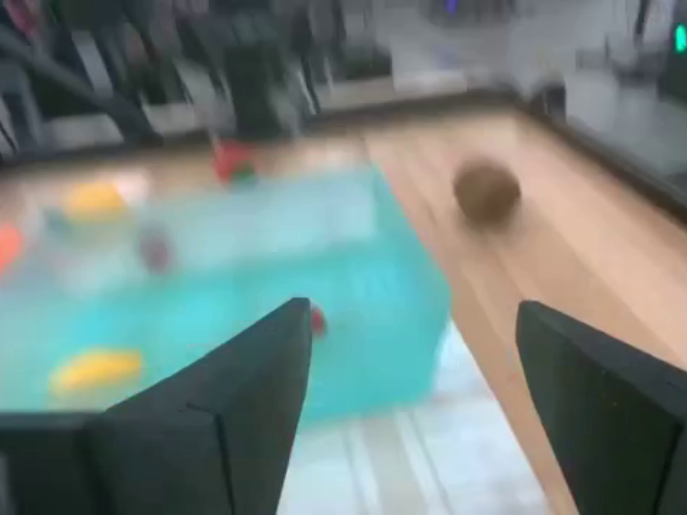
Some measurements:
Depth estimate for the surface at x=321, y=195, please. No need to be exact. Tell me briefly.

15 in from the camera.

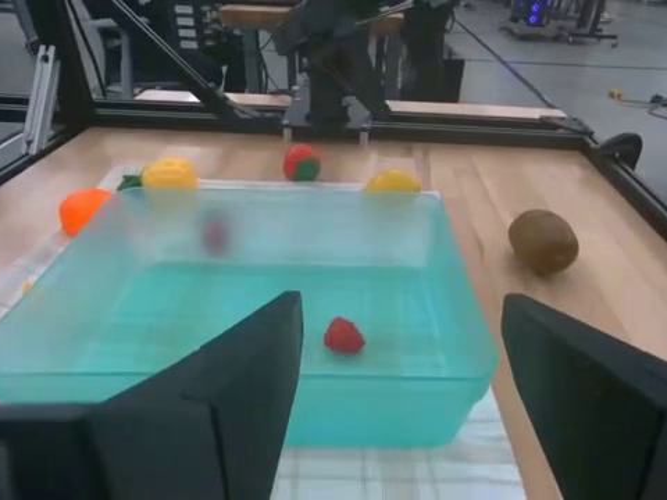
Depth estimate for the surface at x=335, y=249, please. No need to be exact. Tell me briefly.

15 in from the camera.

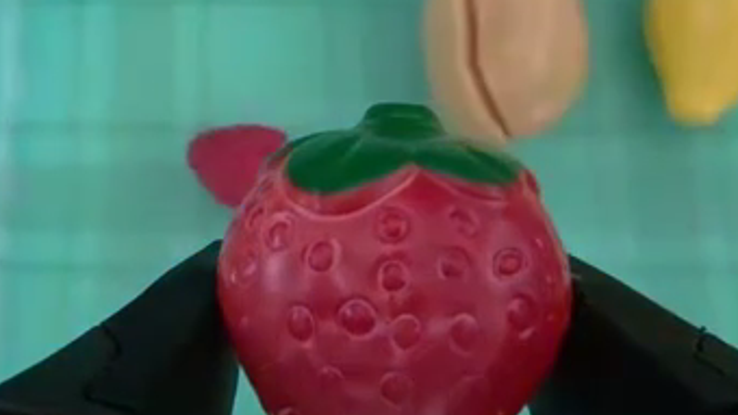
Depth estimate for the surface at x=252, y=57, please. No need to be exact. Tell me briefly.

8 in from the camera.

